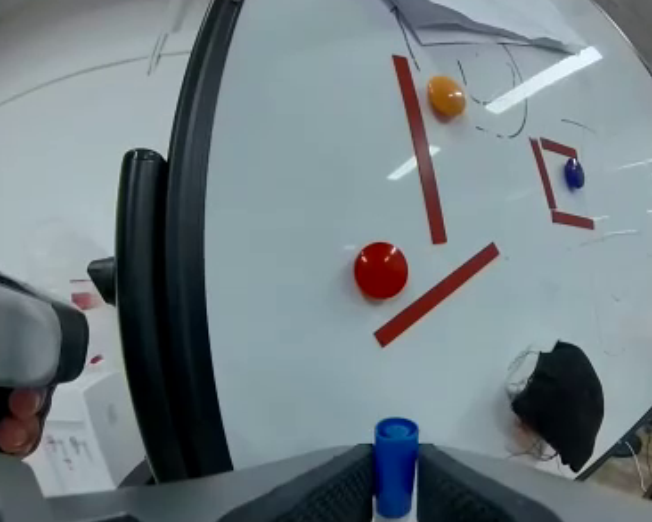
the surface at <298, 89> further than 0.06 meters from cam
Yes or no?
yes
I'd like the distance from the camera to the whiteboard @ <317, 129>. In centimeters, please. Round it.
15 centimeters
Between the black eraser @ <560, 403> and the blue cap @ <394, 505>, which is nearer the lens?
the blue cap
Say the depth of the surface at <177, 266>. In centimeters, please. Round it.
13 centimeters
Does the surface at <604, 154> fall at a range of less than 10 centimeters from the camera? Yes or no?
no
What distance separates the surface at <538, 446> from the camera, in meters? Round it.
0.16 meters
